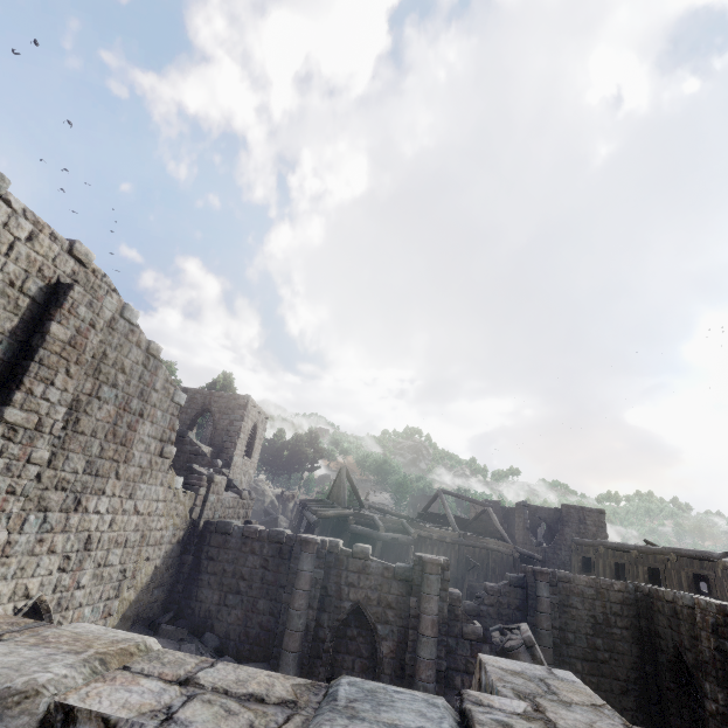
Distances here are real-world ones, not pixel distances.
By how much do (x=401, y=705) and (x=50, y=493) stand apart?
1074 cm

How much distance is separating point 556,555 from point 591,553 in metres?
10.9

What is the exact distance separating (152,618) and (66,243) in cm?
1270

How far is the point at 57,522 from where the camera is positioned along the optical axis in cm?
932

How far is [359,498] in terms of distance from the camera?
3383cm

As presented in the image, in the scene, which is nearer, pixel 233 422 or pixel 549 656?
pixel 549 656

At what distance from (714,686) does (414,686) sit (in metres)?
9.54

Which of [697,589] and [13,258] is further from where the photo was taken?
[697,589]

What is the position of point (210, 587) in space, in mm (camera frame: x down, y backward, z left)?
(8657, -14500, 5936)

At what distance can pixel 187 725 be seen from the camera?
1.50 metres

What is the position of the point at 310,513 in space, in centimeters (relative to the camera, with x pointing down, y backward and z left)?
(1112, -2776, 400)

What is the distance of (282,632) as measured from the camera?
44.3 ft

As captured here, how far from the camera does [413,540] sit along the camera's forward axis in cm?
2572

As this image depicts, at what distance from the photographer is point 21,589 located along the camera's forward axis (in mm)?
8575

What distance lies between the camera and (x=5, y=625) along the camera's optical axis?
219 centimetres

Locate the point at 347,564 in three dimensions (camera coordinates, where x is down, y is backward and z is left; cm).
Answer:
(770, -1436, 64)

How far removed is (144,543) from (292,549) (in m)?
5.17

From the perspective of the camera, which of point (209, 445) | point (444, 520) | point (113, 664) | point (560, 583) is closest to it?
point (113, 664)

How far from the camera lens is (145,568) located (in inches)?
501

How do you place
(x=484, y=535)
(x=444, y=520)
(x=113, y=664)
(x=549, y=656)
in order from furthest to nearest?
(x=444, y=520), (x=484, y=535), (x=549, y=656), (x=113, y=664)

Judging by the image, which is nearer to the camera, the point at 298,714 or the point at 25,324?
the point at 298,714

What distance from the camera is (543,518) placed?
40.6 m

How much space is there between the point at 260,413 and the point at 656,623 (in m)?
27.2
